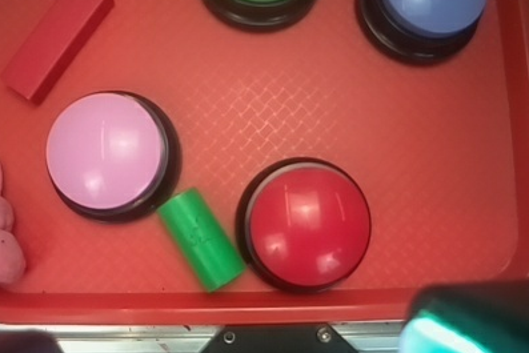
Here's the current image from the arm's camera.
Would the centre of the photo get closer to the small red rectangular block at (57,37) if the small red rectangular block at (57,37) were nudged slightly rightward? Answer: Yes.
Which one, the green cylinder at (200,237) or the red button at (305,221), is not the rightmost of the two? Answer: The green cylinder.
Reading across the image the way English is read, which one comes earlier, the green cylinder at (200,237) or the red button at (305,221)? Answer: The green cylinder.
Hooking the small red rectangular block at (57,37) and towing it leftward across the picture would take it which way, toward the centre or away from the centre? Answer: Away from the centre.
